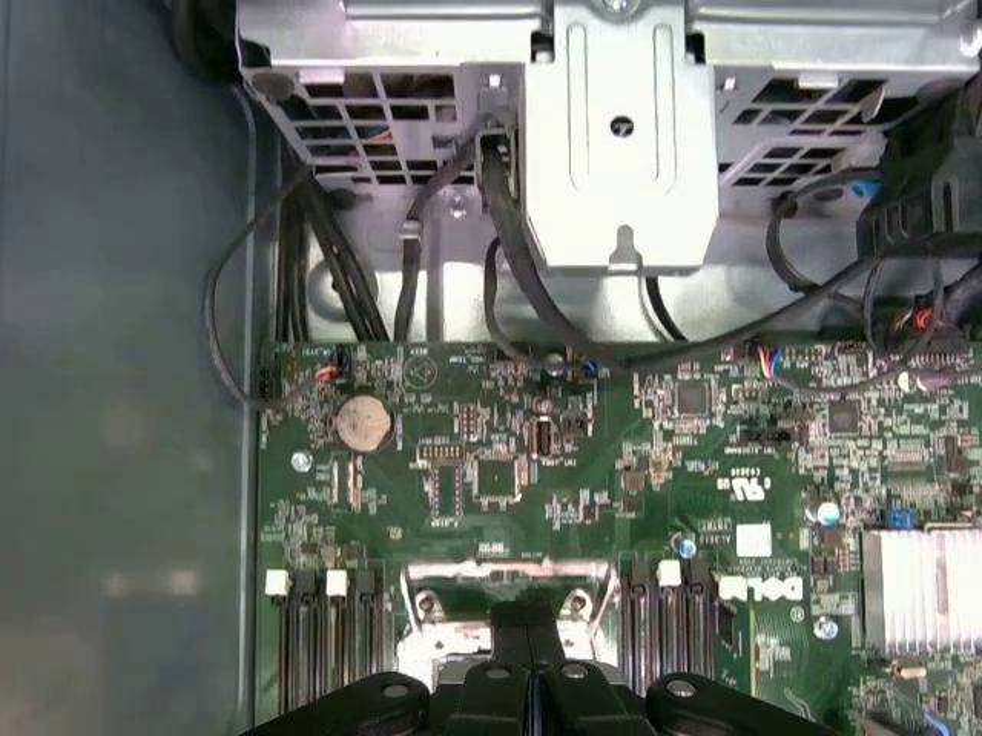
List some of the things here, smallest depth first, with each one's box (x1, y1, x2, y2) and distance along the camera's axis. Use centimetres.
- black cable: [482, 146, 982, 373]; 15.9 cm
- black cable: [203, 167, 316, 412]; 18.8 cm
- silver heat sink: [862, 529, 982, 655]; 21.8 cm
- black memory slot: [328, 598, 347, 692]; 21.9 cm
- black memory slot: [276, 600, 292, 715]; 21.9 cm
- black memory slot: [292, 600, 311, 710]; 21.9 cm
- black memory slot: [687, 584, 715, 678]; 21.9 cm
- black memory slot: [658, 587, 680, 676]; 22.1 cm
- black memory slot: [635, 572, 663, 695]; 22.1 cm
- black memory slot: [618, 577, 637, 692]; 22.2 cm
- black cable: [766, 169, 881, 311]; 22.3 cm
- green circuit board: [256, 343, 982, 734]; 22.7 cm
- black cable: [646, 276, 689, 342]; 23.5 cm
- black cable: [298, 176, 388, 342]; 24.0 cm
- black cable: [292, 221, 311, 342]; 24.4 cm
- black cable: [394, 140, 476, 342]; 24.5 cm

